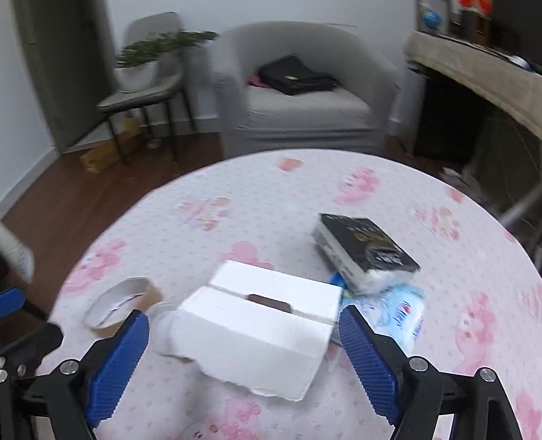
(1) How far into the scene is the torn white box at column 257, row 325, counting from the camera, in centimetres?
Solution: 12.2
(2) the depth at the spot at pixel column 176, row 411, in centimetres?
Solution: 12.9
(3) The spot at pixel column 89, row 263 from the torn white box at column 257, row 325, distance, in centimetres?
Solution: 19.2
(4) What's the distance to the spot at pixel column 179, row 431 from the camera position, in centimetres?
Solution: 11.9
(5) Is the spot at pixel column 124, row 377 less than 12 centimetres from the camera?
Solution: yes
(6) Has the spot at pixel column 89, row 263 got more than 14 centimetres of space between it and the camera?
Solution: yes
